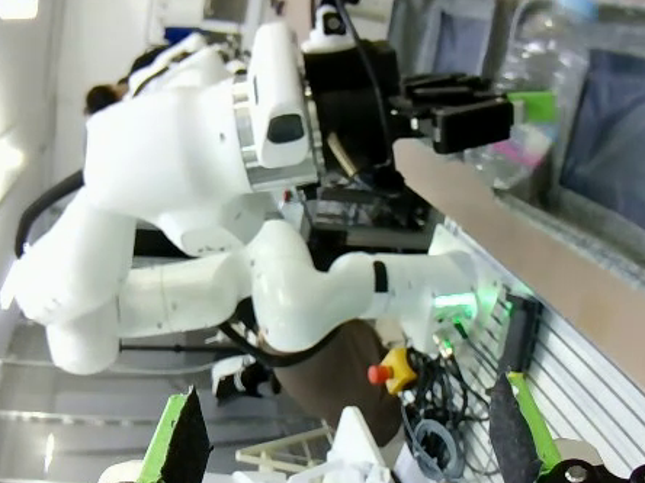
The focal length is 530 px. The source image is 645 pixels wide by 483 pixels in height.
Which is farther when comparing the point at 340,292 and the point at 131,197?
the point at 340,292

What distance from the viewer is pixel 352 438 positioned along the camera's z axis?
112.4 cm

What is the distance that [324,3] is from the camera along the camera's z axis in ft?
1.13

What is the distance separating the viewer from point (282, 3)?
2388mm

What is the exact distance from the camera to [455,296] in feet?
2.97

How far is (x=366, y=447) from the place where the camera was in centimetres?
107.4

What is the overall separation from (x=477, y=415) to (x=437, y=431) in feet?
0.33

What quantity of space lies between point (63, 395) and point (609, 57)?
4.13 metres

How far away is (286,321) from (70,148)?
5.26 m

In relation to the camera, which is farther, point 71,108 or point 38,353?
point 71,108

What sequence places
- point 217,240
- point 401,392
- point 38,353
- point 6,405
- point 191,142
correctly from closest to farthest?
point 191,142 < point 217,240 < point 401,392 < point 6,405 < point 38,353

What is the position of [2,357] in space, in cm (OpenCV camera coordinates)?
(-254.6, 90.5, 363.8)

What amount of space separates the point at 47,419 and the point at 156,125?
381.2cm

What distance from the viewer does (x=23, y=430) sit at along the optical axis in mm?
3210

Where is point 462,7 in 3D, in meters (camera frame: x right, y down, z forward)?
(0.209, -0.350, 0.726)

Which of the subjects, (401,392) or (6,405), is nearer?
(401,392)

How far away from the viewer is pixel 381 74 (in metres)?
0.37

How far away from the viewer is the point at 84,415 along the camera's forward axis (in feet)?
11.61

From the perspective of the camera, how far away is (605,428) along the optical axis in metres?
0.62

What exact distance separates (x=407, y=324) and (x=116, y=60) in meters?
5.31

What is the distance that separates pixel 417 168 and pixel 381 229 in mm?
1330

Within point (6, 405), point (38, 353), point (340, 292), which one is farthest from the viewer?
point (38, 353)

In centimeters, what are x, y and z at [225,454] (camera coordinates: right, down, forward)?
(-62.7, 138.4, 323.8)
